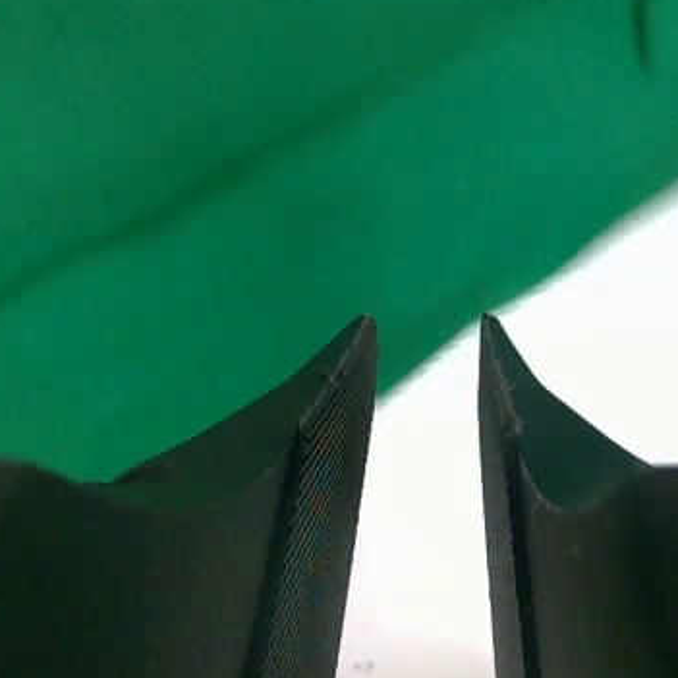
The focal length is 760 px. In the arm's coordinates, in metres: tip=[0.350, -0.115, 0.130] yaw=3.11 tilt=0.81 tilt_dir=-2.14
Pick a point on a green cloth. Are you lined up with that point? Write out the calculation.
Green cloth: pixel (228, 62)
Where the gripper would land, going straight down: (260, 219)
Gap right in the picture ≈ -0.008 m
Gap up in the picture ≈ 0.053 m
Picture right, in the arm's axes = (cos(yaw), sin(yaw)) = (cos(3.11), sin(3.11)) = (-1.000, 0.032)
Picture up, in the arm's axes = (-sin(yaw), cos(yaw)) = (-0.032, -1.000)
Move = gap right * picture right + gap up * picture up = -0.008 * (-1.000, 0.032) + 0.053 * (-0.032, -1.000) = (0.006, -0.053) m
Goal = tip + move = (0.350, -0.115) + (0.006, -0.053) = (0.356, -0.168) m
Length of the move = sqrt(0.006^2 + (-0.053)^2) = 0.053 m
Lined up (within 0.02 m)? 0.053 >= 0.02, so no
